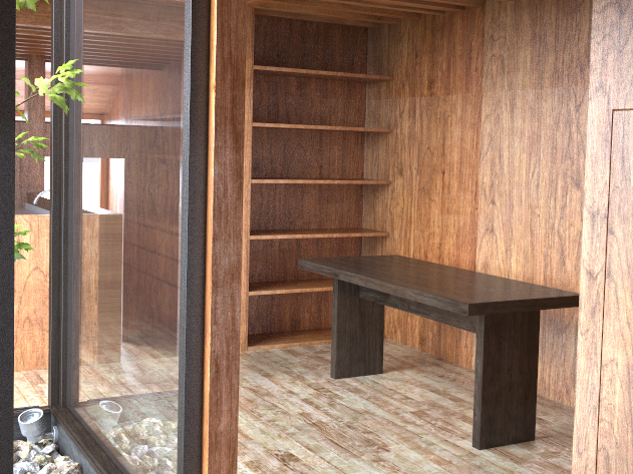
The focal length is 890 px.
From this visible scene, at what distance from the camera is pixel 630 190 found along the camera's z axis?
3389mm

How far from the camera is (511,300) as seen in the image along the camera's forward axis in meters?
4.00

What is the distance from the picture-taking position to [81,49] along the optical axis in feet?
14.0

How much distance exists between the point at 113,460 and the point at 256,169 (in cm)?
294

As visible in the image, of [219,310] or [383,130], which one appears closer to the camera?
[219,310]

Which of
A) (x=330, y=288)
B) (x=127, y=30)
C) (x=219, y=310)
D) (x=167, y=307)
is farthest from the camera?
(x=330, y=288)

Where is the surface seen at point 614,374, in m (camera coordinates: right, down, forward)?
(1.18, 0.54, 3.49)

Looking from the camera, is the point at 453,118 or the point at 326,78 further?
the point at 326,78

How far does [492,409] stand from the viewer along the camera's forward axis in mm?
4137

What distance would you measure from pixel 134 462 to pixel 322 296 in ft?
10.8

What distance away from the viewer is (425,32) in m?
6.02

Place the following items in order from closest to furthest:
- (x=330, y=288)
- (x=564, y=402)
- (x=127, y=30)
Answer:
(x=127, y=30) → (x=564, y=402) → (x=330, y=288)

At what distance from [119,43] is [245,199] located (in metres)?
2.36

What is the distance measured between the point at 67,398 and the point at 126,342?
1178mm

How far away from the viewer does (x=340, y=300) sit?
17.5 feet

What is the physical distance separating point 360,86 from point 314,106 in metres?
0.43

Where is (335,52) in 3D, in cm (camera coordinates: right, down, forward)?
(14, -138, 658)

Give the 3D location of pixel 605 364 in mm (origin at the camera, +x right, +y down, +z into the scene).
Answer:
(1157, 510, 3534)

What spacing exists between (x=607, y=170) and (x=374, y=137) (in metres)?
3.28

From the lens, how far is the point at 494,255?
5.44m

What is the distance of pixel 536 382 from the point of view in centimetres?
425

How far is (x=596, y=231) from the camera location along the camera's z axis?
3.56 meters
